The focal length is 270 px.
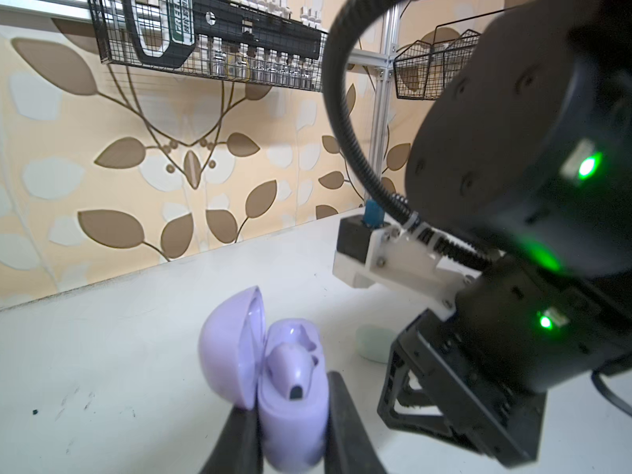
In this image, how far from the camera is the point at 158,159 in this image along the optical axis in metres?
0.50

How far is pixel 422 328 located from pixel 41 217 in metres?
0.59

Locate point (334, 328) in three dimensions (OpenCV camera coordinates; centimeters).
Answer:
(2.6, 12.7, 39.4)

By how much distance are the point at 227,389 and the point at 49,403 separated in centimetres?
35.4

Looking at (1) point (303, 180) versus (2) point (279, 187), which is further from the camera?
(1) point (303, 180)

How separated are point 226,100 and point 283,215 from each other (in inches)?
12.13

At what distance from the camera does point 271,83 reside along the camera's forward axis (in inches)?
17.69

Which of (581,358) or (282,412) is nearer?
(282,412)

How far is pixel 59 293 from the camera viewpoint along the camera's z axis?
0.44 m

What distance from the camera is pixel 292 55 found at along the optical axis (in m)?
0.45

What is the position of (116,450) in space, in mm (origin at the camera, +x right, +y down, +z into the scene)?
(-190, 189, 235)

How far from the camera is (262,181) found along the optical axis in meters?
0.67

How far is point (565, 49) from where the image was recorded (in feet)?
0.22

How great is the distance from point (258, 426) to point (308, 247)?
22.07 inches

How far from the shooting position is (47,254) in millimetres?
431

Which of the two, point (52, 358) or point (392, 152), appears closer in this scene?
point (52, 358)

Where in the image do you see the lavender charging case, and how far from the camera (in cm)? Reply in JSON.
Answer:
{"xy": [293, 414], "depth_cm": 6.7}

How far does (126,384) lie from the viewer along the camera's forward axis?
11.49 inches
